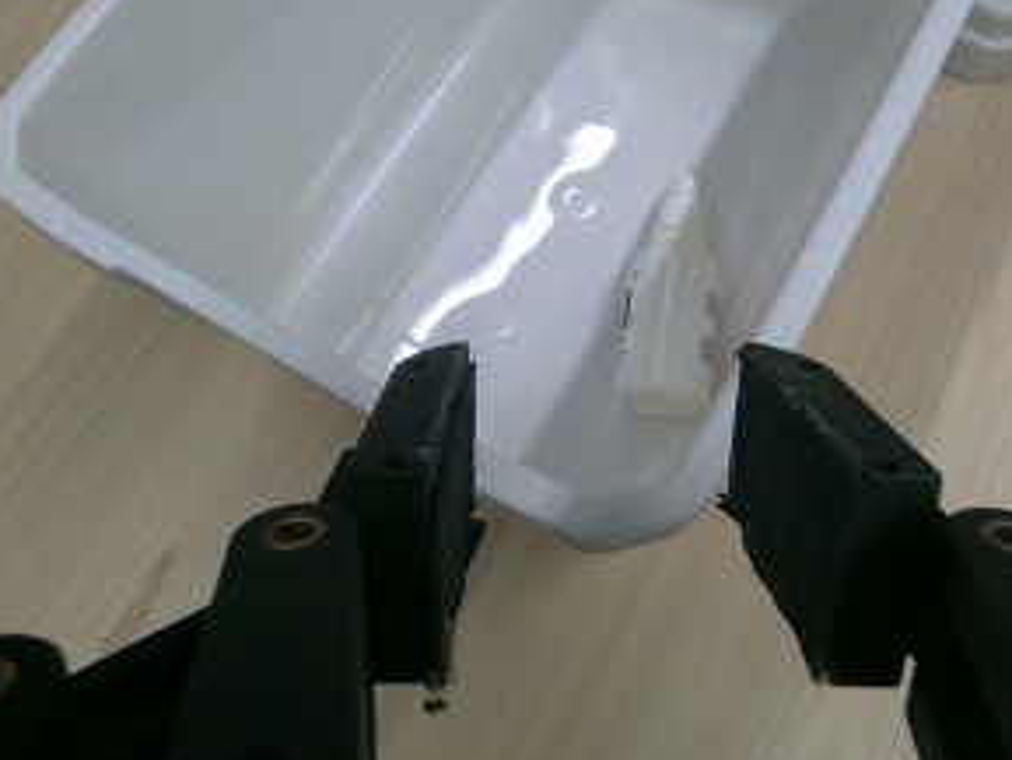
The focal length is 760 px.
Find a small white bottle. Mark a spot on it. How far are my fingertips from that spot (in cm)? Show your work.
Where the fingertips would meet: at (604, 404), depth ~ 11.4 cm
Small white bottle: at (670, 320), depth ~ 25.7 cm
Ahead = object depth - fingertip depth = 25.7 - 11.4 = 14.3 cm
Right of the fingertips ~ 3.5 cm
Down from the fingertips ~ -1.9 cm
Distance = sqrt(ahead**2 + right**2 + down**2) = sqrt(14.3**2 + 3.5**2 + (-1.9)**2) = 14.8 cm
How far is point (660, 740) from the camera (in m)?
0.235
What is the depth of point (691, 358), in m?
0.253
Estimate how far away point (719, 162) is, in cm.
29.6
